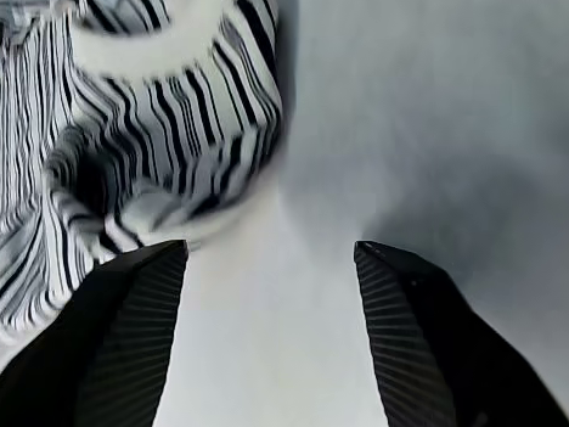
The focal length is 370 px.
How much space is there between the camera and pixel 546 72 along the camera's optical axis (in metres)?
0.089

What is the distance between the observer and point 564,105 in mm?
86

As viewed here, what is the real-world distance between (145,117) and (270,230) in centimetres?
7.3

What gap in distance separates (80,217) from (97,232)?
0.053ft

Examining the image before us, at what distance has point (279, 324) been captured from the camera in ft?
0.397

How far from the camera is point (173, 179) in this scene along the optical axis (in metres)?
0.144

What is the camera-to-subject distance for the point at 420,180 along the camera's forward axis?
10.1 cm

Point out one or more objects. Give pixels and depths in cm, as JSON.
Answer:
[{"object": "T-shirt", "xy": [35, 128], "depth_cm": 22.3}]

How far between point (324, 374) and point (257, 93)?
95 millimetres

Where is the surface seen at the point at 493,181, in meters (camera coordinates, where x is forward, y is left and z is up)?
(0.092, -0.051, 0.008)

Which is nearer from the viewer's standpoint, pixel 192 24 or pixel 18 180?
pixel 192 24

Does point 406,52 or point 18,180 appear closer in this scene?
point 406,52

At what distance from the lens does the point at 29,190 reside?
214mm

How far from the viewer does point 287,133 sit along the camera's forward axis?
5.05 inches

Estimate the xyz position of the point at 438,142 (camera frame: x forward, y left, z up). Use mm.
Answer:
(100, -41, 19)

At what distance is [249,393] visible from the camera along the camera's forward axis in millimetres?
124

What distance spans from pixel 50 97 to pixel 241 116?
152 millimetres

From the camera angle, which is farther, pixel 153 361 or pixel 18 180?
pixel 18 180
